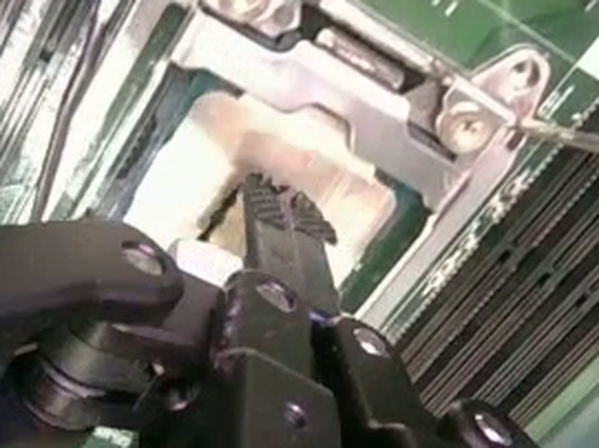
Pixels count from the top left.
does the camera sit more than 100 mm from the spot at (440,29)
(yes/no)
yes

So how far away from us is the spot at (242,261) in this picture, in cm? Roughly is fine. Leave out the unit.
14

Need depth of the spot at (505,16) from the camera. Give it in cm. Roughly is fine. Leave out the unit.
16

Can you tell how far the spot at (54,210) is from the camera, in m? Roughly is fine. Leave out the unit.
0.16

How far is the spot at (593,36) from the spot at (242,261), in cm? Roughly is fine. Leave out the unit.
7

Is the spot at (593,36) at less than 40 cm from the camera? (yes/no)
yes

